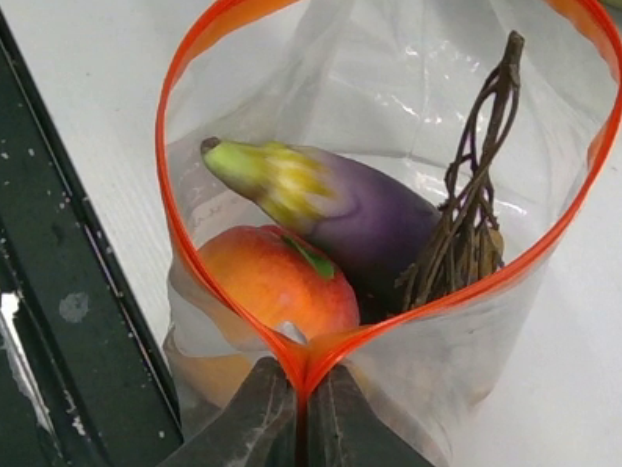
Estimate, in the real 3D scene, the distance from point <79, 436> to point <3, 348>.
6.4 centimetres.
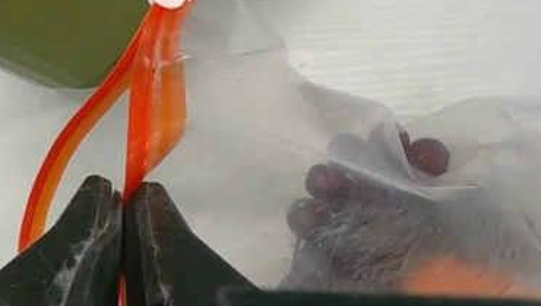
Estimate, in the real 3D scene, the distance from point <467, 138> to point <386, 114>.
4.5 centimetres.
